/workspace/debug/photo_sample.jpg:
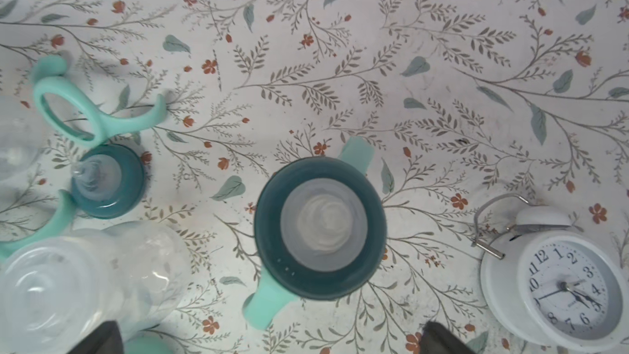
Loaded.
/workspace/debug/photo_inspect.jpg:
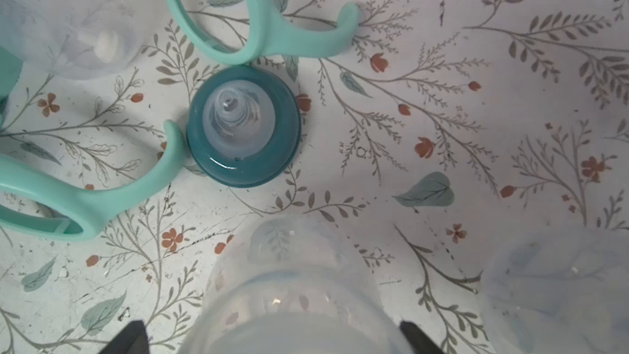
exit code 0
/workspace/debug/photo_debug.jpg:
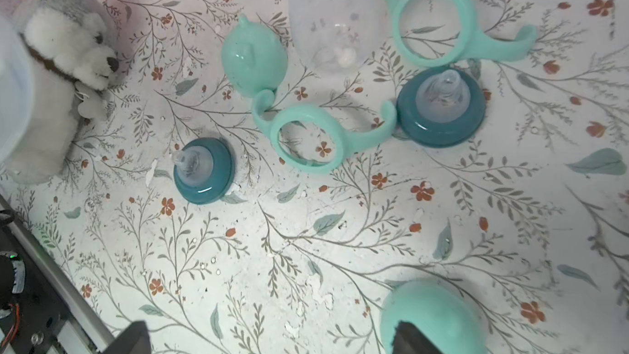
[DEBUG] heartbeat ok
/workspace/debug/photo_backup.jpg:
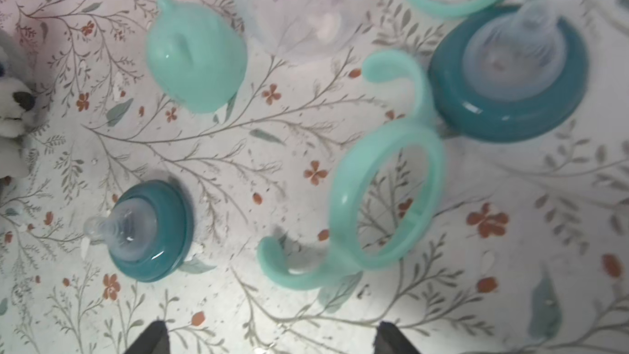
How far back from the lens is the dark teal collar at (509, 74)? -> It's about 14.2 cm away.
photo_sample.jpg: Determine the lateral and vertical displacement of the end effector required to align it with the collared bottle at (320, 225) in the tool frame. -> Move 2.1 cm to the right and 0.5 cm up.
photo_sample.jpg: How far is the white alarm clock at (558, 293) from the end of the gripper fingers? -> About 27.1 cm.
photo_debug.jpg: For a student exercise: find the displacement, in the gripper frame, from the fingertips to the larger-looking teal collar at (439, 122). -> Move 13.4 cm to the right, 0.8 cm up and 17.6 cm forward.
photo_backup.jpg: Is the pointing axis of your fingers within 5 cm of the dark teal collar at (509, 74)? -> No.
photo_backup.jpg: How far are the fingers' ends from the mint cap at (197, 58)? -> I estimate 16.1 cm.
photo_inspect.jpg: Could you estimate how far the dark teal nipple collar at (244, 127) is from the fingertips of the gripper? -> About 9.9 cm from the dark teal nipple collar at (244, 127).
